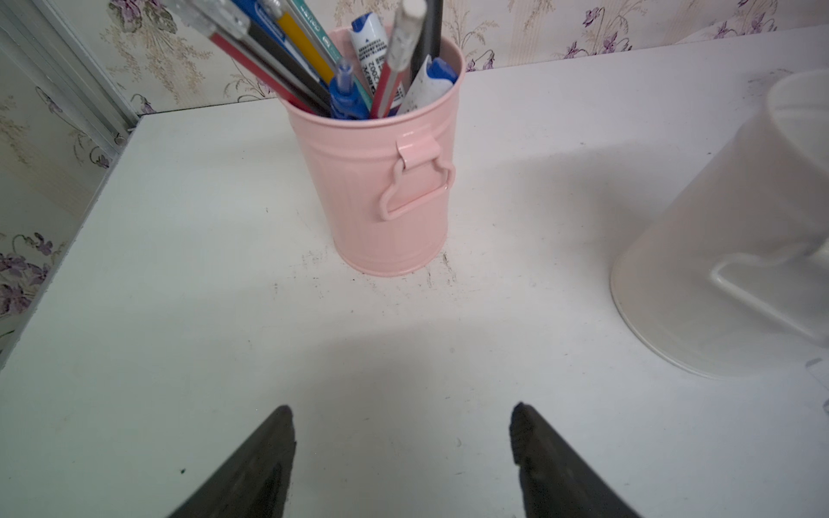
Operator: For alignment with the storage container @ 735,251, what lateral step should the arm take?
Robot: Right by 13 centimeters
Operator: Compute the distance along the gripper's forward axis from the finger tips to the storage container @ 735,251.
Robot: 4 centimeters
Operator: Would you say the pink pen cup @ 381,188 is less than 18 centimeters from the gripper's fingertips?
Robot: Yes
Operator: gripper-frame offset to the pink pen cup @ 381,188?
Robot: Left by 1 centimeter, up by 5 centimeters, forward by 8 centimeters
